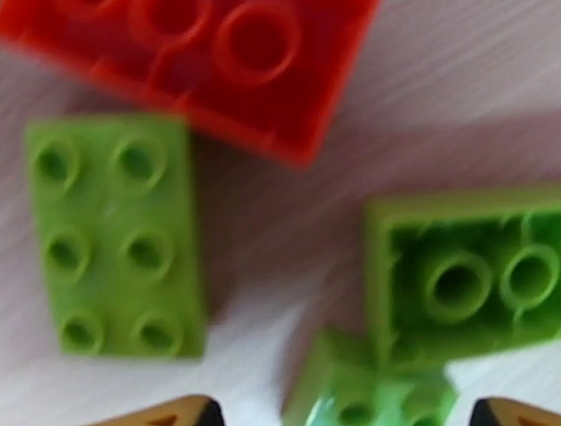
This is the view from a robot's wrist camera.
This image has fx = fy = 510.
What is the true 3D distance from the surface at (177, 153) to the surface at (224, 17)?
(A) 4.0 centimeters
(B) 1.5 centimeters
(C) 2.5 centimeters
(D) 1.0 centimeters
C
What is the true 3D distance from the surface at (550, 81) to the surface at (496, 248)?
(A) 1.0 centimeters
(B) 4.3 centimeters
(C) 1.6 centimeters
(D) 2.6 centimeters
B
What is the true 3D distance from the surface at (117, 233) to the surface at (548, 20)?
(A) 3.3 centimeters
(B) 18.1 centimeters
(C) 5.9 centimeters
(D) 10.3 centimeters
D
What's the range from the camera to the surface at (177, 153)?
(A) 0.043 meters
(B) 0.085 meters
B
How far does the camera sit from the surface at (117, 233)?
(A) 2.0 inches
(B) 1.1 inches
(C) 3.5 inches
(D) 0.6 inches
C
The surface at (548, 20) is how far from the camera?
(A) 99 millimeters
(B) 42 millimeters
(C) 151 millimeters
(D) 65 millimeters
A
